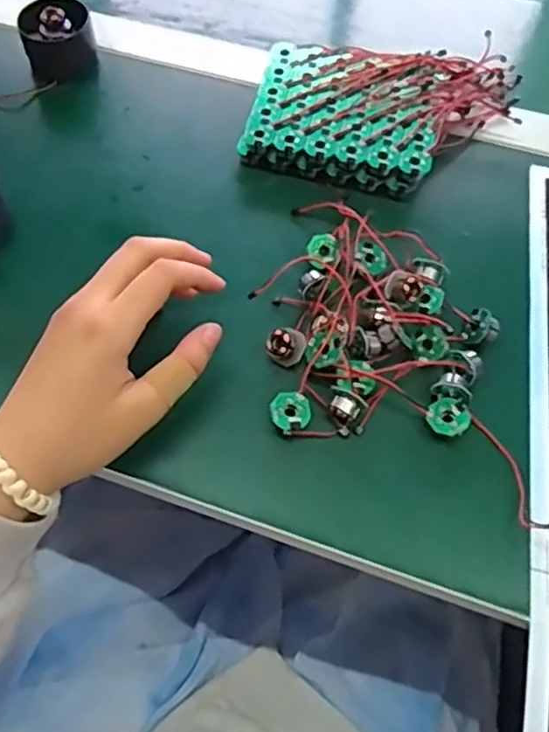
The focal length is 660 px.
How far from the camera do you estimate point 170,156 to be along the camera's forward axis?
0.438m

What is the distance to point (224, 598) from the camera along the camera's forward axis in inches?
23.23

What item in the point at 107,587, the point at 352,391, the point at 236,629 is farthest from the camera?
the point at 236,629

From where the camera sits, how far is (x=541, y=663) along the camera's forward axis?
32.3 cm

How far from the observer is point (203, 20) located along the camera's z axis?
1.683 feet

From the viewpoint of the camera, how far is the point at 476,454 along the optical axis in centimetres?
36.3

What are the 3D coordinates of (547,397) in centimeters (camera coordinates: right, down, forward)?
(14.8, 1.5, 37.8)

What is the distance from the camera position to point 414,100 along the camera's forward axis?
1.421 ft

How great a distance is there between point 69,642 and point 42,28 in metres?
0.438

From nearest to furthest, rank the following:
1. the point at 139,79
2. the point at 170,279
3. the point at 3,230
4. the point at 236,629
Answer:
the point at 170,279
the point at 3,230
the point at 139,79
the point at 236,629

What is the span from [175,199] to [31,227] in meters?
0.094

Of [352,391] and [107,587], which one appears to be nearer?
[352,391]

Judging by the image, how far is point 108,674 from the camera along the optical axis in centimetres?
48.9

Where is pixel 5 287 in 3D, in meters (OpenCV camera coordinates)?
(-0.167, -0.049, 0.396)

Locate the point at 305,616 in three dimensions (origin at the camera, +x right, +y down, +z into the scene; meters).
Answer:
(0.023, 0.200, 0.561)

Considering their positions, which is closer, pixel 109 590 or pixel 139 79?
pixel 139 79

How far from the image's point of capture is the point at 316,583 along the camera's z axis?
1.900 feet

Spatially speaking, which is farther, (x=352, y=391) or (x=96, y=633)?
(x=96, y=633)

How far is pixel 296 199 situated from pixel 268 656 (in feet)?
1.170

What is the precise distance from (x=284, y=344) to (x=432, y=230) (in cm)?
13.5

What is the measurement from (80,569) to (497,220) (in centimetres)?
38.9

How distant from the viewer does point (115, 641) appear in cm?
50.1

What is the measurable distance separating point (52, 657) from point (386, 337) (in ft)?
1.055
